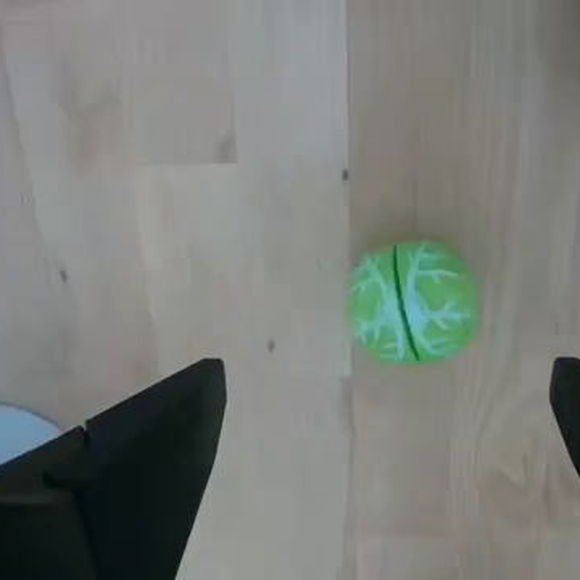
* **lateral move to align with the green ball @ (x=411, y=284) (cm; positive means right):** 1.3
